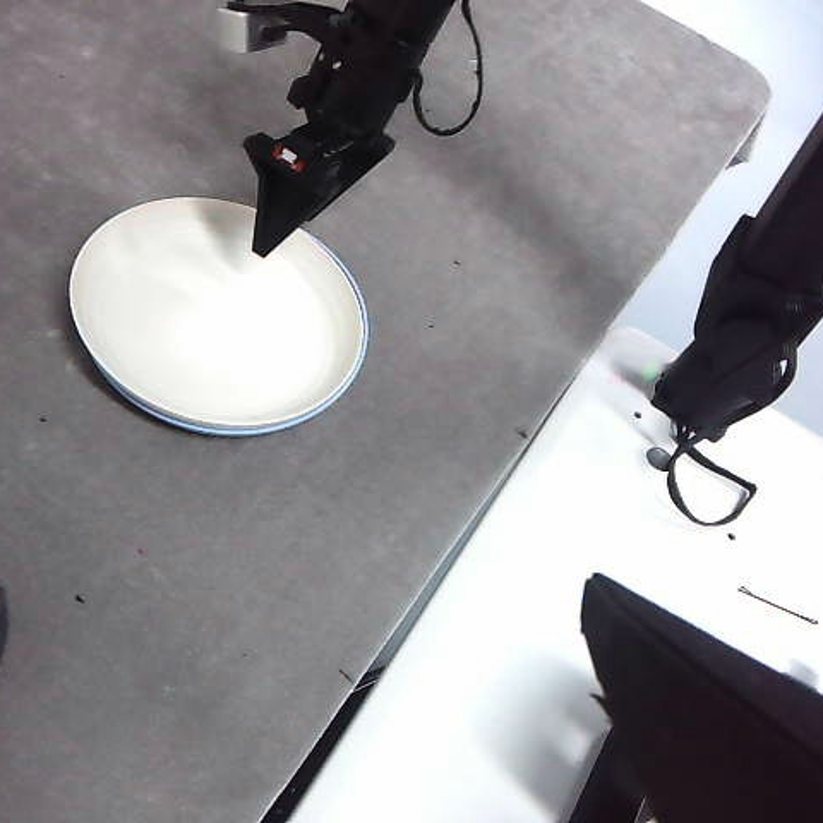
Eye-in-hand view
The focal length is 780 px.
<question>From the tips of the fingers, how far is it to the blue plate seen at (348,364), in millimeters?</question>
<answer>421 millimeters.</answer>
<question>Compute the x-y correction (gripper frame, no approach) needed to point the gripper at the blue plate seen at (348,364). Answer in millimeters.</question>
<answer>Right 34 millimeters and down 86 millimeters.</answer>
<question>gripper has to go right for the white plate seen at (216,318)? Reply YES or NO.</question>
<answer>NO.</answer>
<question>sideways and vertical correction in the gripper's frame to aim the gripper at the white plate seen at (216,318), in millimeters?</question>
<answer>Left 59 millimeters and down 61 millimeters.</answer>
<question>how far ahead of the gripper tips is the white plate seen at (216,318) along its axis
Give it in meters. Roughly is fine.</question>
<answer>0.44 meters.</answer>
